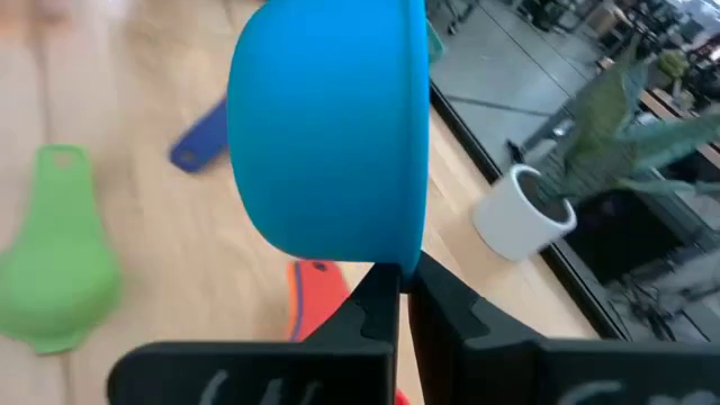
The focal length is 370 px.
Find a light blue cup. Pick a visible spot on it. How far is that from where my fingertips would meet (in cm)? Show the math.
Where the fingertips would meet: pixel (396, 265), depth ≈ 10.9 cm
Light blue cup: pixel (329, 88), depth ≈ 7.8 cm
Forward = object depth - fingertip depth = 7.8 - 10.9 = -3.1 cm
Right of the fingertips ≈ -1.8 cm
Down from the fingertips ≈ -4.3 cm
Straight-line distance = sqrt(forward^2 + right^2 + down^2) = sqrt((-3.1)^2 + (-1.8)^2 + (-4.3)^2) = 5.6 cm
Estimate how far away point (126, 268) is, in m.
0.23
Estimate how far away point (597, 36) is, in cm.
452.8
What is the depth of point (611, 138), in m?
0.33
